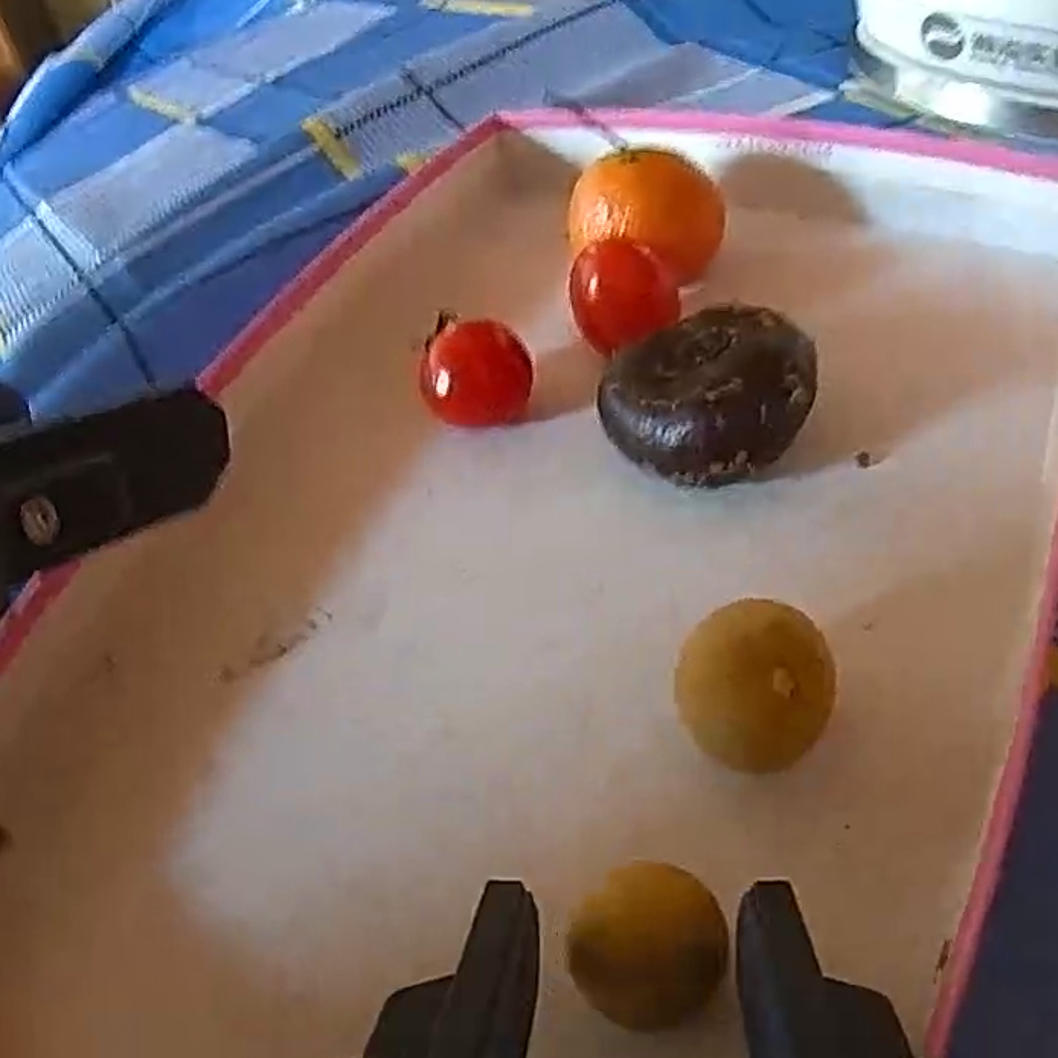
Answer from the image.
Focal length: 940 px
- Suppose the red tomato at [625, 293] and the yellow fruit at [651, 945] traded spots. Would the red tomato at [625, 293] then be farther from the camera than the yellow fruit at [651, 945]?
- no
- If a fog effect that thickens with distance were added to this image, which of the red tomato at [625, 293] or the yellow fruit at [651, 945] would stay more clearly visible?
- the yellow fruit
